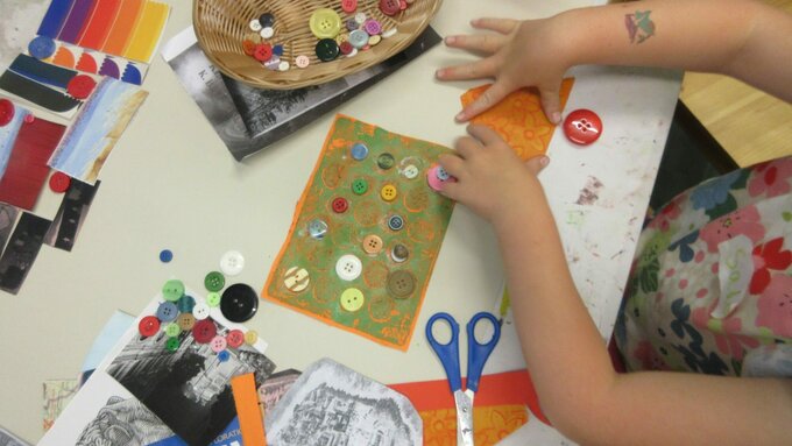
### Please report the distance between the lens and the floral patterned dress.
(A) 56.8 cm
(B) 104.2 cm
A

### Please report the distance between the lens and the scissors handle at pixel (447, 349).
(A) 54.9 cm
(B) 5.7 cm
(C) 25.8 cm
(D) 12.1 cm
A

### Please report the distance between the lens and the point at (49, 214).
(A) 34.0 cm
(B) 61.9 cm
B

